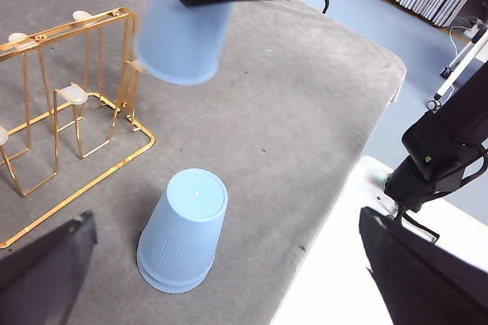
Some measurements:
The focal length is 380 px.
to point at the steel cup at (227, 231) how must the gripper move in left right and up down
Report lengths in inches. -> not found
